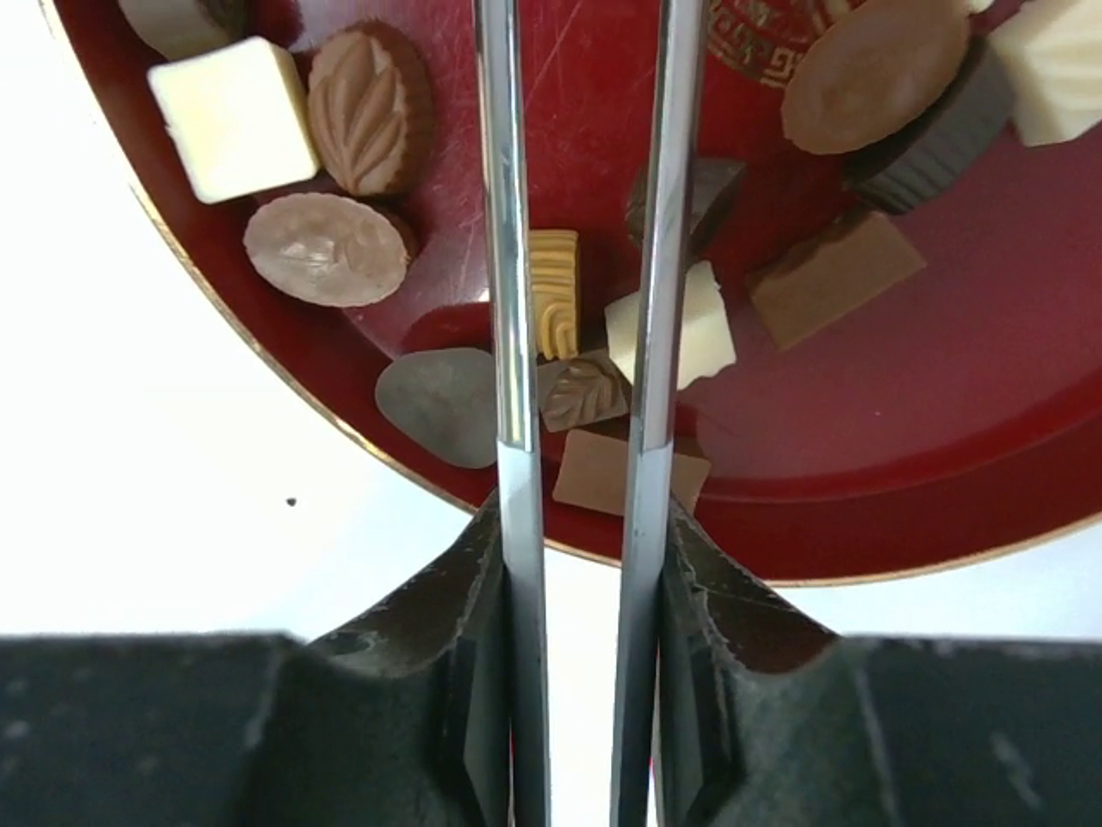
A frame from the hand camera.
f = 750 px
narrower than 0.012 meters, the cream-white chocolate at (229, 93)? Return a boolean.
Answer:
false
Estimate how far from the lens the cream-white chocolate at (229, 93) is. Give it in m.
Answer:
0.149 meters
